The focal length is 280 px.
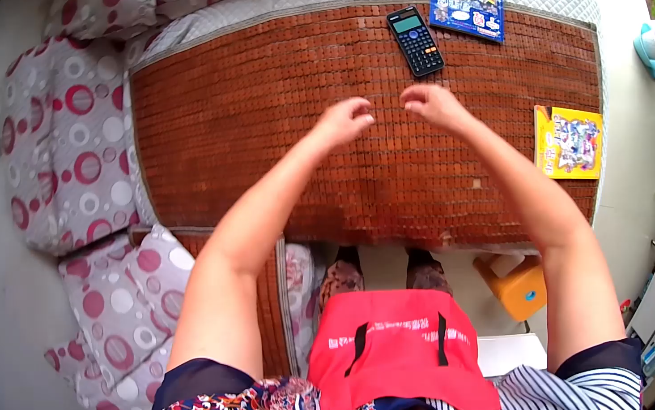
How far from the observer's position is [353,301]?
0.727 m

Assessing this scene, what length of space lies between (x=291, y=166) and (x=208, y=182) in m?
0.512

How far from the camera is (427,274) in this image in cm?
80.4

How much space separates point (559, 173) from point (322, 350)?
775mm

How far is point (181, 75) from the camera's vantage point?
2.218 feet

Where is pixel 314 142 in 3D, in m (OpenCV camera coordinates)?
(-0.019, -0.090, 0.393)

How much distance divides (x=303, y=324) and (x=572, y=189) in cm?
98.8

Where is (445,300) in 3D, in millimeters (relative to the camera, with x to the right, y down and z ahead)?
(309, 252, 646)

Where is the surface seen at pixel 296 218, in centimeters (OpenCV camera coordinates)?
(-8.6, 3.8, 76.9)

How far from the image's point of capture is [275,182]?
1.143 ft

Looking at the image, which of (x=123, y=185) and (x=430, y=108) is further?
(x=123, y=185)

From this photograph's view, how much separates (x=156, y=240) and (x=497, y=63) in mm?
1158

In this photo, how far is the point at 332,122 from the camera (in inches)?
16.29

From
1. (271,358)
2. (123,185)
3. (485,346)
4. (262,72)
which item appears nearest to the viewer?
(262,72)

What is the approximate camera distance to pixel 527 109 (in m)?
0.529

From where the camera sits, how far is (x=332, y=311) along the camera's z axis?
0.716m

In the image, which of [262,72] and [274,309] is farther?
[274,309]

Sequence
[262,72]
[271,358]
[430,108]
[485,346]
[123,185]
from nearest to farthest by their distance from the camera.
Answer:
[430,108] → [262,72] → [123,185] → [271,358] → [485,346]

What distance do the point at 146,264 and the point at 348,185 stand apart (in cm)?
72.7

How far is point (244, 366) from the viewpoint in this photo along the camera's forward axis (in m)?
0.204

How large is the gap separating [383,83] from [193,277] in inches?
21.50

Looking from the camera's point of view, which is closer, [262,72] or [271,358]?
[262,72]

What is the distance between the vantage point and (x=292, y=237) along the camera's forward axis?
835 millimetres
